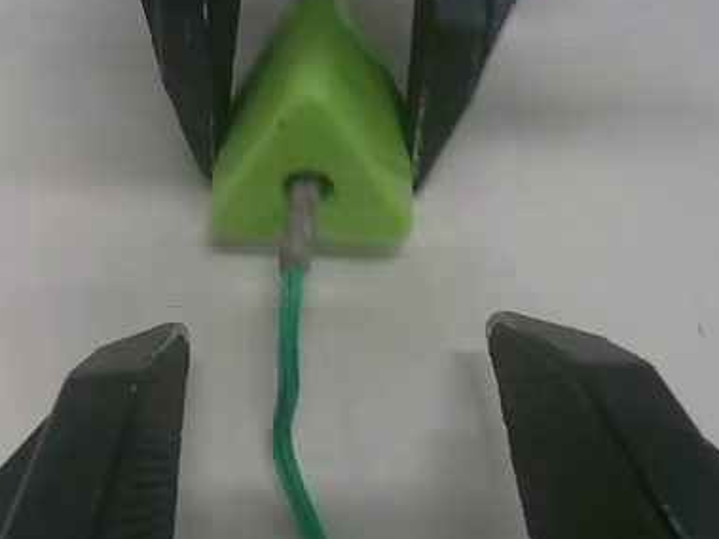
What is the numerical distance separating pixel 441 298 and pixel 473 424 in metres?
0.020

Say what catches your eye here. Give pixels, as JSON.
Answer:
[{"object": "green lace", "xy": [285, 441]}]

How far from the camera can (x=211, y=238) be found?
0.119 metres

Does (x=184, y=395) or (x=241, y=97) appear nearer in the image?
(x=184, y=395)

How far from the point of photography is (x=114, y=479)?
6.1cm

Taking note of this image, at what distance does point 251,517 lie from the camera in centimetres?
9.9

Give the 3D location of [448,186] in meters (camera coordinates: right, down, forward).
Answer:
(0.015, -0.014, 0.127)

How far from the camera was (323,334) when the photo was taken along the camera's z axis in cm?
11.3

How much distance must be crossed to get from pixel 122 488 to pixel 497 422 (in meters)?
0.061

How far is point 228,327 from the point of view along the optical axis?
11.2cm

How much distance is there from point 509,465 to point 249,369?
1.54 inches

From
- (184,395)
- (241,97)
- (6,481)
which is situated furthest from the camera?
(241,97)

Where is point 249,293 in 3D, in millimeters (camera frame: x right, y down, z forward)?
(-17, 4, 115)

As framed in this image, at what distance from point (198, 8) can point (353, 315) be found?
0.051 metres

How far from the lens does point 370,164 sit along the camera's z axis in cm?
10.7

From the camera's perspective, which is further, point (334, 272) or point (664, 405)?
point (334, 272)

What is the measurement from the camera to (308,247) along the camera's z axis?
11.2 cm

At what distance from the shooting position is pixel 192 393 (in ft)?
0.350
